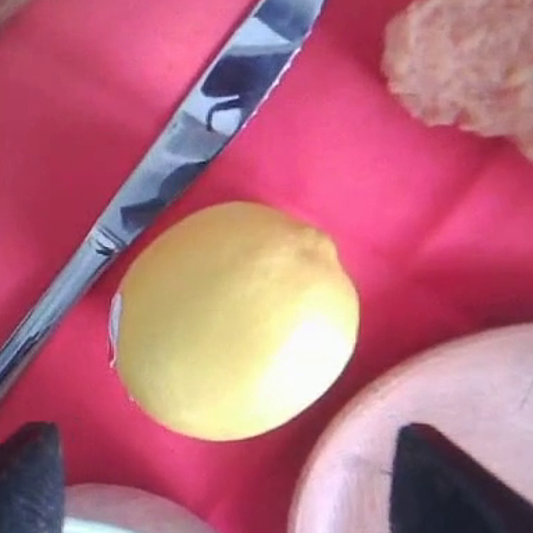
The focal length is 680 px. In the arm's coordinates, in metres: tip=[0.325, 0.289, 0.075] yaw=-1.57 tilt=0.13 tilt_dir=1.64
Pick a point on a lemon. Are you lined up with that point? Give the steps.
Lemon: pixel (235, 312)
Where the gripper would land: (249, 376)
Offset right in the image ≈ -0.004 m
Offset up in the image ≈ 0.014 m
Image right, in the arm's axes = (cos(yaw), sin(yaw)) = (cos(-1.57), sin(-1.57)) = (0.001, -1.000)
Image up, in the arm's axes = (-sin(yaw), cos(yaw)) = (1.000, 0.001)
Move = offset right × image right + offset up × image up = -0.004 × (0.001, -1.000) + 0.014 × (1.000, 0.001) = (0.014, 0.004) m
New position = tip + move = (0.325, 0.289) + (0.014, 0.004) = (0.339, 0.293) m
Distance to move = √(0.014² + 0.004²) = 0.015 m
Lined up (within 0.02 m)? 0.015 < 0.02, so yes
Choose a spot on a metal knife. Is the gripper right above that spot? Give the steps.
Metal knife: pixel (247, 67)
Where the gripper would land: (249, 376)
Offset right in the image ≈ -0.007 m
Offset up in the image ≈ 0.063 m
Image right, in the arm's axes = (cos(yaw), sin(yaw)) = (cos(-1.57), sin(-1.57)) = (0.001, -1.000)
Image up, in the arm's axes = (-sin(yaw), cos(yaw)) = (1.000, 0.001)
Move = offset right × image right + offset up × image up = -0.007 × (0.001, -1.000) + 0.063 × (1.000, 0.001) = (0.063, 0.007) m
New position = tip + move = (0.325, 0.289) + (0.063, 0.007) = (0.388, 0.296) m
Distance to move = √(0.063² + 0.007²) = 0.063 m
Lined up (within 0.02 m)? 0.063 ≥ 0.02, so no
